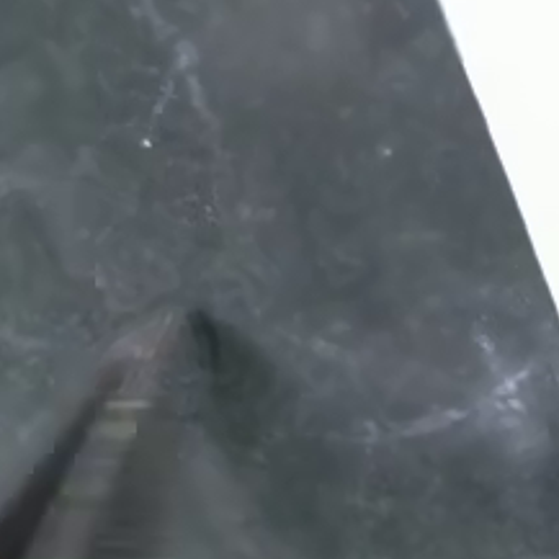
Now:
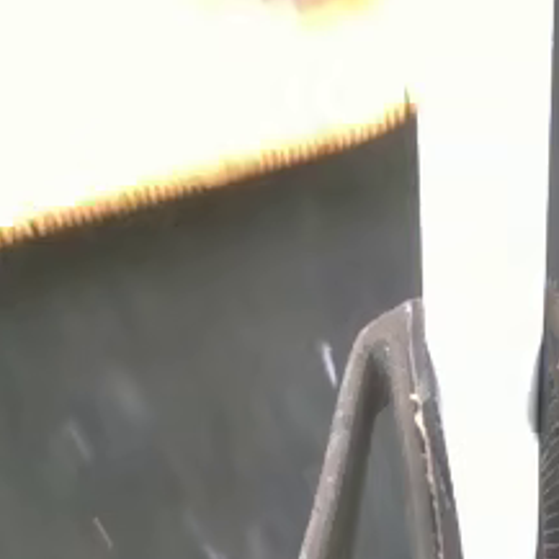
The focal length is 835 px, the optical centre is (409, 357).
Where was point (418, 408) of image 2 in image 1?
moved
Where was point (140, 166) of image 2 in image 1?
out of view
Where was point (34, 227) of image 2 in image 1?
out of view
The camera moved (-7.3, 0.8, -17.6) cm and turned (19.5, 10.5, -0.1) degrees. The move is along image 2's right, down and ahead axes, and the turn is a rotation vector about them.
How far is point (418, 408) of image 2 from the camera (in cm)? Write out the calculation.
Match in image 1: it moved, so can't triangulate
Depth by eye ≈ 10.3 cm
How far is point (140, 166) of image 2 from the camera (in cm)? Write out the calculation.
Match in image 1: out of view, so can't triangulate
Depth by eye ≈ 24.8 cm
